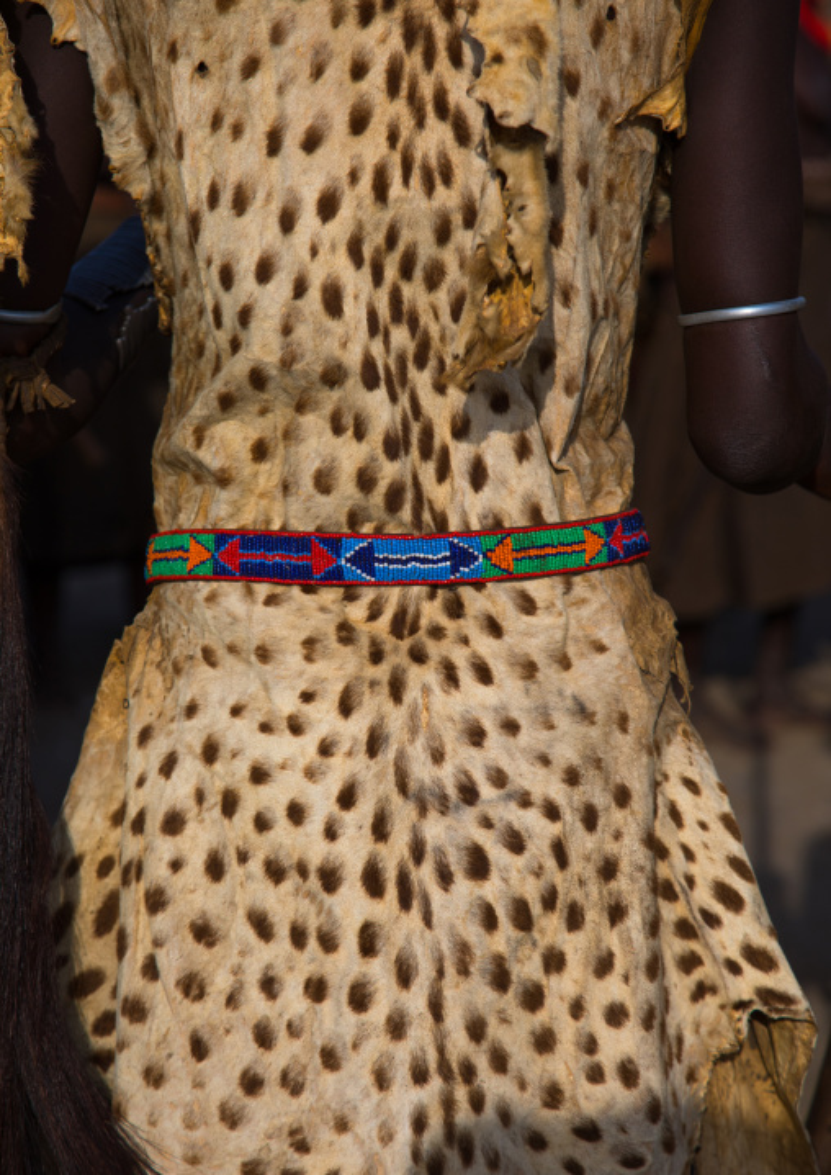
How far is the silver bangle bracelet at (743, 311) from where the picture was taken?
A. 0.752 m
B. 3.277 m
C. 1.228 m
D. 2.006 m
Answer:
C. 1.228 m
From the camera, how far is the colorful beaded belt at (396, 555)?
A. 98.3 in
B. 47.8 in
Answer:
B. 47.8 in
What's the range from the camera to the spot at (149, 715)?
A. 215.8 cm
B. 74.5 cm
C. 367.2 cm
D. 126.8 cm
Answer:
D. 126.8 cm
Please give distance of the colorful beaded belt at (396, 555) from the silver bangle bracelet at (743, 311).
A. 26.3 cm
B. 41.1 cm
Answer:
A. 26.3 cm
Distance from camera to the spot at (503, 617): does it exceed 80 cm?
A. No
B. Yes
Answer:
B. Yes
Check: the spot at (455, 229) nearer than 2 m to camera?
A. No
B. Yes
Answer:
B. Yes
